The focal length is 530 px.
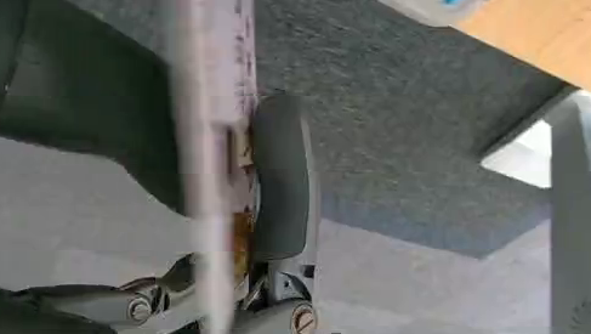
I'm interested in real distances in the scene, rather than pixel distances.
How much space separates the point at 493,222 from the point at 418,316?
28.87 inches

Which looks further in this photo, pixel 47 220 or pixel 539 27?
pixel 47 220

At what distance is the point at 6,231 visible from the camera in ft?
5.331

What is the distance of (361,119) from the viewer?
51.37 inches

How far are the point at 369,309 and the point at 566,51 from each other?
2093mm

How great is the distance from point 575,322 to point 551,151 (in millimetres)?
403

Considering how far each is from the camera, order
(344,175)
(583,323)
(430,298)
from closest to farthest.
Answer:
(583,323) < (344,175) < (430,298)

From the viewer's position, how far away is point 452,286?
2053 millimetres

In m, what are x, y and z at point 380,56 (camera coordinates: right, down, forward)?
(0.178, -0.232, 1.154)

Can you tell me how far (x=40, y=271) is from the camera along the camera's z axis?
1.832 meters

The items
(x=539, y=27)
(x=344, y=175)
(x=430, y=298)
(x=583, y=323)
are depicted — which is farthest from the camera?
(x=430, y=298)

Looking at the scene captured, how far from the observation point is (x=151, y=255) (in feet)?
5.902

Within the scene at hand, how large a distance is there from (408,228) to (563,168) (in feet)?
1.895

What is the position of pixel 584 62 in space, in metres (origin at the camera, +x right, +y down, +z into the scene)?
(0.108, -0.039, 0.207)

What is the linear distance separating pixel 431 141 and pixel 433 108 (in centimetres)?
12.2

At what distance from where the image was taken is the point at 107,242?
67.23 inches

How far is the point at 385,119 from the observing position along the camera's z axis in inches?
51.55

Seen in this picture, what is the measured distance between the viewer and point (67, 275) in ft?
6.126

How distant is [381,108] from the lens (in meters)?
1.278

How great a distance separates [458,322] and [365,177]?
1.209 m

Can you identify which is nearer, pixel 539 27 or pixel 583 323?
pixel 539 27

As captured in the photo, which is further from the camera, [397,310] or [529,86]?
[397,310]

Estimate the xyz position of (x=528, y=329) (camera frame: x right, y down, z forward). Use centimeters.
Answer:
(109.7, 77.0, 247.6)
